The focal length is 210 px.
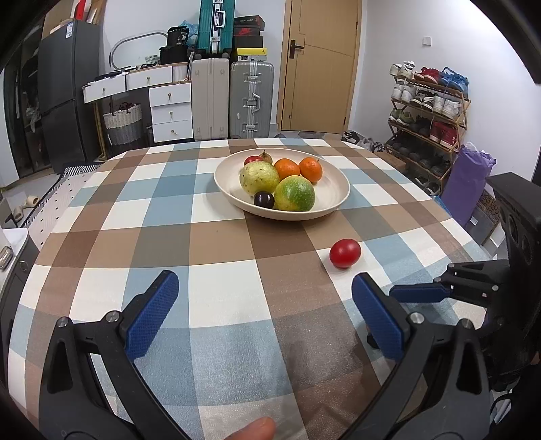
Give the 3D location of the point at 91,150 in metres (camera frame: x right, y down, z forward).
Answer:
(-1.616, -0.571, 1.373)

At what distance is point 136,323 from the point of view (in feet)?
0.209

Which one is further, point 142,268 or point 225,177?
point 225,177

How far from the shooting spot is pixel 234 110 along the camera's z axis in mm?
1517

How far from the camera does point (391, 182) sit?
1.220 ft

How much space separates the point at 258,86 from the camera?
55.99 inches

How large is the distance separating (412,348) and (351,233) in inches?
8.01

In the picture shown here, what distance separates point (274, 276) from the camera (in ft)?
0.615

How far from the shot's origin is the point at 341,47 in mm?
1682

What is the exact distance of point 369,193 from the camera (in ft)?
1.072

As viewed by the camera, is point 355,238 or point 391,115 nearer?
point 355,238

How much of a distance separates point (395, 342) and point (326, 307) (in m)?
0.107

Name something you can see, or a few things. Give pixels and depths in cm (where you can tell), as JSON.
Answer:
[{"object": "cream plate", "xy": [338, 198]}, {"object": "checked table", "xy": [202, 237], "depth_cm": 22.1}, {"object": "red tomato", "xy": [345, 253], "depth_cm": 18.3}, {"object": "shoe rack", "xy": [425, 118], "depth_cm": 113.5}, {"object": "purple bag", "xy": [468, 184]}]

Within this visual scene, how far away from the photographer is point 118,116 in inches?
47.76

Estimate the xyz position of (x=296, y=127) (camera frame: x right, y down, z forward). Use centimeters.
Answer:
(36.4, -97.1, 224.8)

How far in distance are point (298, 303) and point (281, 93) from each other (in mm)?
2246

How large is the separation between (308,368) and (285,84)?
232.0 centimetres

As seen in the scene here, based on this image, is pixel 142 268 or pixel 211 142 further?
pixel 211 142
